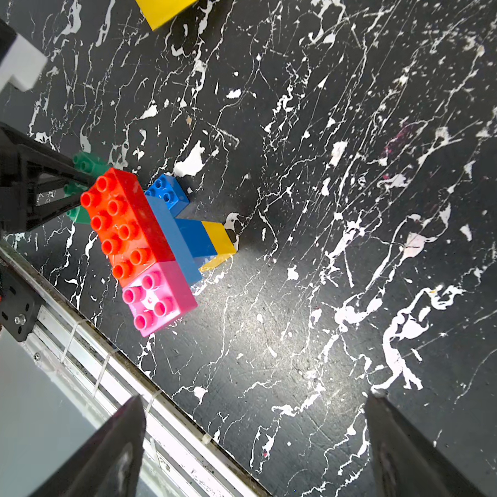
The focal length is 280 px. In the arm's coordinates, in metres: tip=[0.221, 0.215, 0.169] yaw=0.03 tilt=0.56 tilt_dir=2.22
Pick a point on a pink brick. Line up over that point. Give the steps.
Pink brick: at (160, 299)
Where the gripper would land: (322, 311)
Offset right in the image: about -0.076 m
Offset up in the image: about 0.024 m
Image right, in the arm's axes = (cos(yaw), sin(yaw)) = (cos(0.03), sin(0.03)) = (1.000, 0.030)
Image up, in the arm's axes = (-sin(yaw), cos(yaw)) = (-0.030, 1.000)
Move = offset right * image right + offset up * image up = -0.076 * (1.000, 0.030) + 0.024 * (-0.030, 1.000) = (-0.077, 0.022) m
Target = tip + move = (0.221, 0.215) + (-0.077, 0.022) = (0.144, 0.237) m
Length of the move = sqrt((-0.077)^2 + 0.022^2) = 0.080 m
Lined up to begin with (within 0.02 m)? 0.080 >= 0.02, so no
